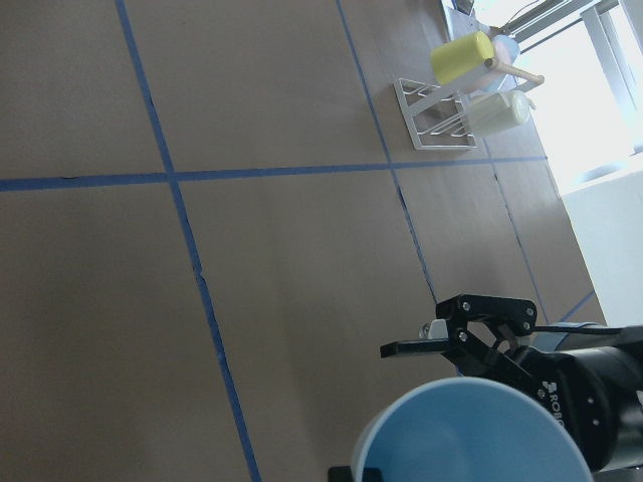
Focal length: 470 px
Does the gap between the lens and the point at (465,211) exceed 110 centimetres?
=> no
Which is nearer to the camera, would you say: the point at (381,160) or the point at (533,279)?
=> I'd say the point at (381,160).
how far away is the point at (339,338) from the camera in this shot
=> It's about 57.0 centimetres away.
What distance separates the point at (444,251) from the camera?
=> Close to 80.2 centimetres.
In terms of distance from the camera, does the point at (354,425) exceed the point at (529,425)?
=> yes
